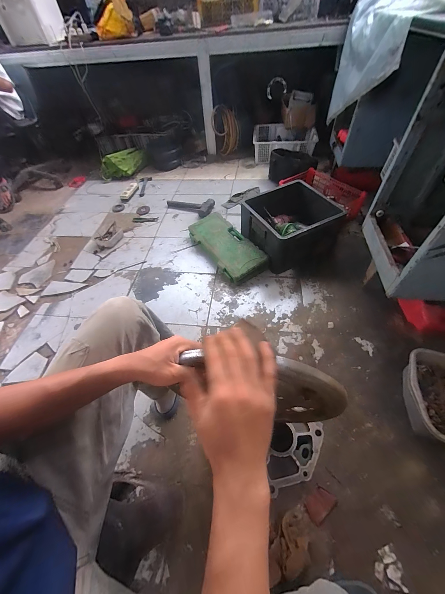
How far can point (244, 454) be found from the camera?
8.61 inches

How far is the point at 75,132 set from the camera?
1948 mm

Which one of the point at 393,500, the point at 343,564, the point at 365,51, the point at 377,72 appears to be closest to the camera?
the point at 343,564

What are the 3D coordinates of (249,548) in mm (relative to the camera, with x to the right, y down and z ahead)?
(22, 210, 191)

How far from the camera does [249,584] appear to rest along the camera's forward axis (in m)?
0.18

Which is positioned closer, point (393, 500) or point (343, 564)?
point (343, 564)

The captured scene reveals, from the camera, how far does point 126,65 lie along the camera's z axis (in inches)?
65.78

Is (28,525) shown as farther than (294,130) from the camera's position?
No

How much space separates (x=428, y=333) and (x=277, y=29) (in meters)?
1.91

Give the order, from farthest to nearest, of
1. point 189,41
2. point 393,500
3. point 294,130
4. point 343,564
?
point 294,130 > point 189,41 > point 393,500 > point 343,564

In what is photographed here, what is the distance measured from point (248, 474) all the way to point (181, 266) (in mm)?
1065

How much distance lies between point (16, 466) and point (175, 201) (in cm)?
155.1

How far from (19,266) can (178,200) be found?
1019 millimetres

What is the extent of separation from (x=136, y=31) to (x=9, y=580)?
2459 mm

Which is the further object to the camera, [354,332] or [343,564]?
[354,332]

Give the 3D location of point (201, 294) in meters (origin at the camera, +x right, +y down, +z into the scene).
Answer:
(-0.098, -0.012, 1.074)

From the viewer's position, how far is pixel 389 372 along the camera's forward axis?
0.80 m

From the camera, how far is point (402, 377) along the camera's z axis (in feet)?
2.49

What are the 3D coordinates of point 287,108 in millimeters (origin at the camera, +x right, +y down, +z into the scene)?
(505, -1456, 1772)

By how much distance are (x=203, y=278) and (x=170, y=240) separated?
0.38m

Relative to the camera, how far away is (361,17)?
41.81 inches

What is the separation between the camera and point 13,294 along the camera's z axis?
1134mm

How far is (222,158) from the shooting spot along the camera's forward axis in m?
1.99
